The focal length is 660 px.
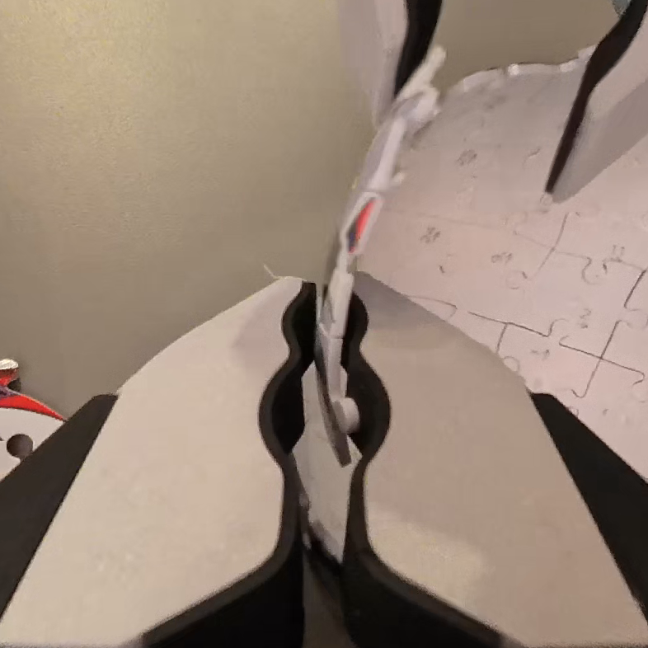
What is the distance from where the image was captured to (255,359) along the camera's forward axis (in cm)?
10.1

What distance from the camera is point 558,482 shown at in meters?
0.080

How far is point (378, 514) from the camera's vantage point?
0.075 m

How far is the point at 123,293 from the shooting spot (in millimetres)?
178

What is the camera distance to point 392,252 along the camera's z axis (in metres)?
0.166
